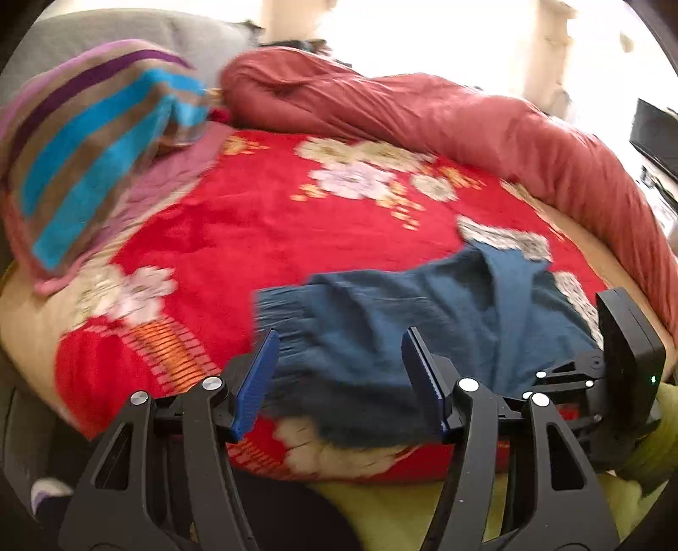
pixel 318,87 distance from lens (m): 0.646
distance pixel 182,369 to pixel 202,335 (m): 0.040
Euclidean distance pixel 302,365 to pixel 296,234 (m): 0.218
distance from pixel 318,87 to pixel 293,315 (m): 0.743
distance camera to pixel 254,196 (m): 0.404
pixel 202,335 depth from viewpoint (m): 0.212
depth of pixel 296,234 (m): 0.350
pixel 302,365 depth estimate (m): 0.167
